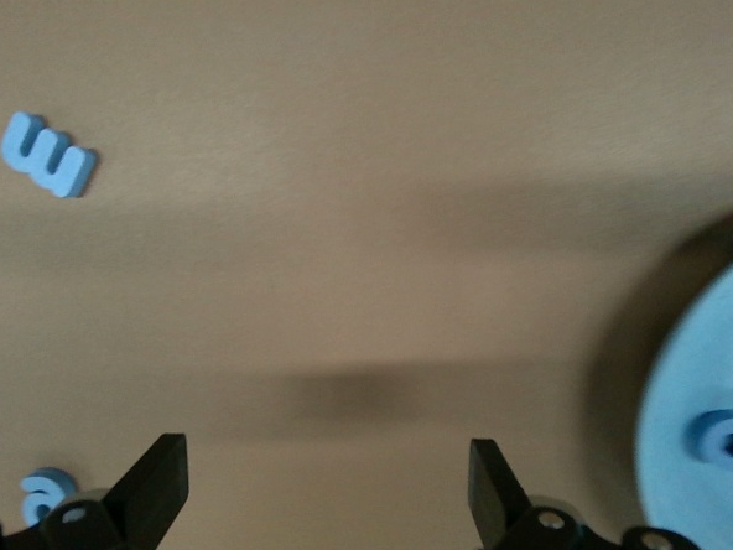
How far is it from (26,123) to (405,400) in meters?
0.203

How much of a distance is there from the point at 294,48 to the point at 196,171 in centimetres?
6.5

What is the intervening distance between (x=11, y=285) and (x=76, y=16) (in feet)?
0.410

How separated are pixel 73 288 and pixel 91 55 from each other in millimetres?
103

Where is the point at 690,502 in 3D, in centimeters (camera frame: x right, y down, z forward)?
(13.1, 9.2, 19.4)

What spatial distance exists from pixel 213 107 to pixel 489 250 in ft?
0.428

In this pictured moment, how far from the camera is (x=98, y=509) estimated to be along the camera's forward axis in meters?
0.105

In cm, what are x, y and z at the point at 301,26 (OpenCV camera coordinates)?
(-2.6, -9.9, 19.1)

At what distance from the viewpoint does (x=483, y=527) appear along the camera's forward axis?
13.2 cm

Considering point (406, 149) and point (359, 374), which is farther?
point (359, 374)

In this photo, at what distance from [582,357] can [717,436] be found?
0.058 metres

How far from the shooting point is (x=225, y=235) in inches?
8.27

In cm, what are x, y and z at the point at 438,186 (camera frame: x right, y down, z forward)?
(3.0, -3.6, 19.9)

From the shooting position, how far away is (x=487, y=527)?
0.418ft

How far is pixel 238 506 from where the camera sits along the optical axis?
0.773 feet

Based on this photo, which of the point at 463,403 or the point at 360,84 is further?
the point at 463,403

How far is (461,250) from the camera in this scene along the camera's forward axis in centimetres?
20.3

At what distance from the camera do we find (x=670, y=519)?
0.189 meters

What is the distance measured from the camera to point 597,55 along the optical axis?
18.5cm

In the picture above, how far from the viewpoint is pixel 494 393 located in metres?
0.213
